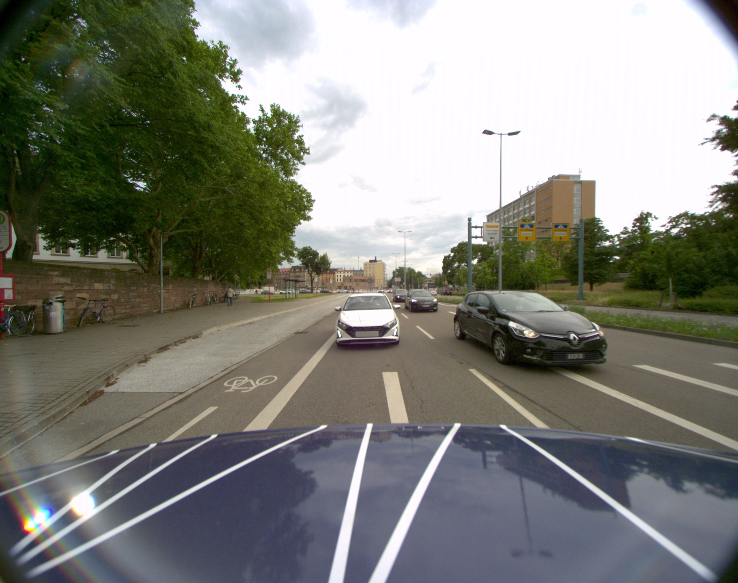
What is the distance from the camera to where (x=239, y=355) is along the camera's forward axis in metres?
7.01

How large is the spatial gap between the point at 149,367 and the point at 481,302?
790 centimetres

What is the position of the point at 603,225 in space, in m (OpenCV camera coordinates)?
(32.27, -9.51, 35.93)

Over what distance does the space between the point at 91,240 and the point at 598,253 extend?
5305cm

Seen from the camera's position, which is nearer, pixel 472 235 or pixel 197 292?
pixel 197 292

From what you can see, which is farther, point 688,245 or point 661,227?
point 661,227

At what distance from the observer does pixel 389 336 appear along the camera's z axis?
21.4 ft

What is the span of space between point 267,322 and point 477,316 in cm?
1095

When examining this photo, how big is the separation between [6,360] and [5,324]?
2.52 m

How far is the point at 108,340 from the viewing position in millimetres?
7871

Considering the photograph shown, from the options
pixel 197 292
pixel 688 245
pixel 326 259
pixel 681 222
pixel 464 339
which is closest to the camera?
pixel 464 339

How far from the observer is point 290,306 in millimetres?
22434

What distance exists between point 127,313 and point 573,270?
157ft

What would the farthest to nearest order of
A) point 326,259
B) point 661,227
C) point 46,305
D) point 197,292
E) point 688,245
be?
point 326,259 > point 661,227 > point 688,245 > point 197,292 > point 46,305

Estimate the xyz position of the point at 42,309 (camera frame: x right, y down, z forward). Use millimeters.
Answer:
(-9960, 441, 7865)

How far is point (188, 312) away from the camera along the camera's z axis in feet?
53.7

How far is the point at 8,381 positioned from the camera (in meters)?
4.61

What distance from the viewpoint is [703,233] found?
2434cm

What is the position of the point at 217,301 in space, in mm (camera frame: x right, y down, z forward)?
(-14217, 628, 24109)

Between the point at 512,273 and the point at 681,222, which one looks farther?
the point at 512,273

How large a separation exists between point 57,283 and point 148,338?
406cm

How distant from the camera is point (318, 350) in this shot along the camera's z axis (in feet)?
24.2

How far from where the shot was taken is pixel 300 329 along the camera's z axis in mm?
11698
